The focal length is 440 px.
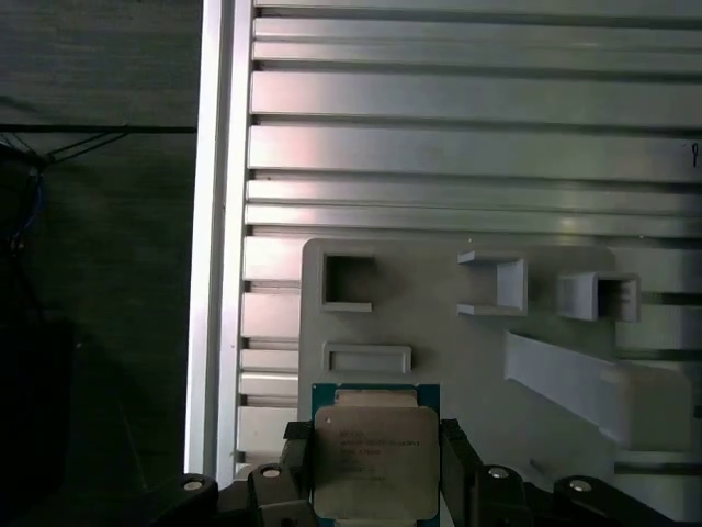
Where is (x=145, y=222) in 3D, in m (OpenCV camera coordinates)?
(-0.551, -0.124, 1.173)

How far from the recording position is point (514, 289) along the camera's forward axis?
0.270 metres

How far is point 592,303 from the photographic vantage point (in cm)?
26.0

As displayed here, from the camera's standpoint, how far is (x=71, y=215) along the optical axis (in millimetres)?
1176

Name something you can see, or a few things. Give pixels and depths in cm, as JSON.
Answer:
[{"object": "grey plastic tray", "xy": [439, 335], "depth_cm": 29.9}, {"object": "cpu", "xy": [376, 467], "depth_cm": 14.8}]

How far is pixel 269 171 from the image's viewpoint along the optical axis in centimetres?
31.3

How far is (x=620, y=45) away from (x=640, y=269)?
0.163 meters

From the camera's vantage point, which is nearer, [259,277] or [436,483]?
[436,483]

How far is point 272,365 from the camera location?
307 mm

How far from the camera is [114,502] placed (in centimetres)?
113.0

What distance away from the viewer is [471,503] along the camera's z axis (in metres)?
0.112

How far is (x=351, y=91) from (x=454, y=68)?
77mm

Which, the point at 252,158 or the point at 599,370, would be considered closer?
the point at 599,370

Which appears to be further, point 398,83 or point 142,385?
point 142,385

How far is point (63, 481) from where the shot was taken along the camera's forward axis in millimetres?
1131

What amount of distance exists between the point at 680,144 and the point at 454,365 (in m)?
0.228

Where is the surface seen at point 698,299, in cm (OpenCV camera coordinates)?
(25.1, 2.2, 30.9)

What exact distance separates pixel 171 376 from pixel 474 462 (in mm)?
1160
